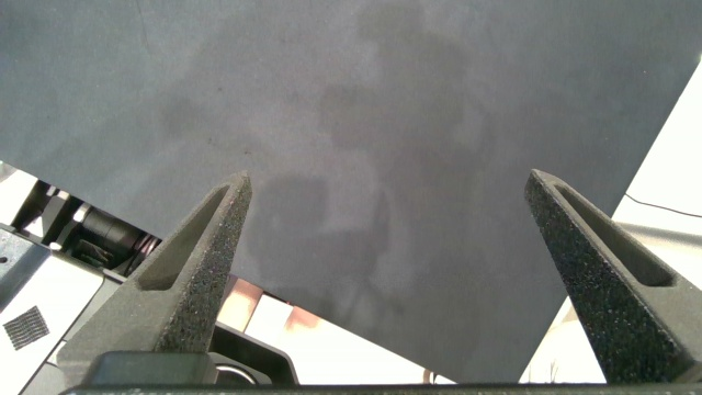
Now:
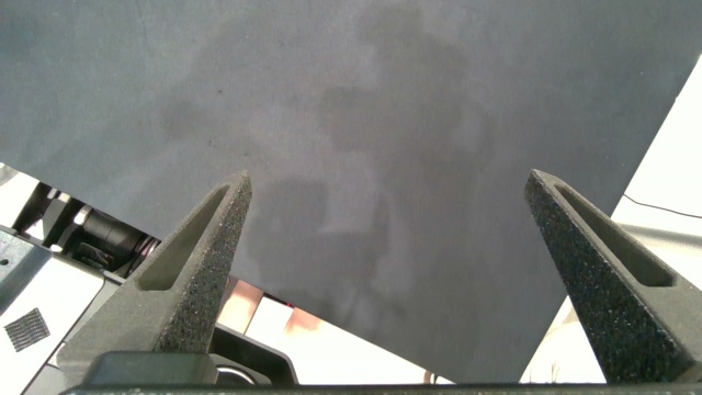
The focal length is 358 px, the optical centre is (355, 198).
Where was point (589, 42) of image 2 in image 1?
[592, 40]
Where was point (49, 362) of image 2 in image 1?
[49, 360]
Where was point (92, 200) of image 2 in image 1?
[91, 198]
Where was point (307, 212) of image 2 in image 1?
[307, 210]
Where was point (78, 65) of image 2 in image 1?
[77, 61]
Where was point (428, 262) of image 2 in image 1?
[428, 261]
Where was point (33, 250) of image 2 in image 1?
[32, 248]
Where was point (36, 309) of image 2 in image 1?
[35, 307]
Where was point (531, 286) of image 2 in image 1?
[531, 286]
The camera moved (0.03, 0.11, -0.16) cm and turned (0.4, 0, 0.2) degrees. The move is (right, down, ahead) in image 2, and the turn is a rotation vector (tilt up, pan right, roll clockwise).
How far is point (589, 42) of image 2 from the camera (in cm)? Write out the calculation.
Match in image 1: (592, 40)
Lens distortion: small
Corrected for the turn = (592, 40) rotated by (-0.4, 0, -0.2) degrees = (591, 42)
Disparity in x = 591 − 589 = 2 px, too small to triangulate
Depth ≈ 36.2 cm
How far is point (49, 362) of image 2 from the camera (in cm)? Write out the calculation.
Match in image 1: (49, 360)
Lens distortion: small
Corrected for the turn = (49, 360) rotated by (-0.4, 0, -0.2) degrees = (49, 364)
Disparity in y = 364 − 362 = 2 px, too small to triangulate
Depth ≈ 31.6 cm
